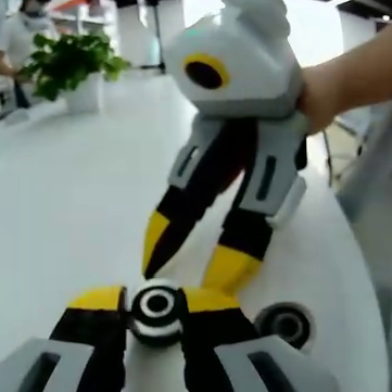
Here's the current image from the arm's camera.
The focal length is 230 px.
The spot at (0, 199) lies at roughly 9.4 inches from the camera.
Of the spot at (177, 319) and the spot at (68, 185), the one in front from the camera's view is the spot at (177, 319).
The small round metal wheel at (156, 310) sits 4.8 inches from the camera.
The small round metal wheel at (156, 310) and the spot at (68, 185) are 8.9 inches apart.
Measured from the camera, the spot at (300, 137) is 4.8 inches away.
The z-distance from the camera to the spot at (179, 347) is 4.7 inches.
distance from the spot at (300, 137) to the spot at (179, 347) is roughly 5.6 inches
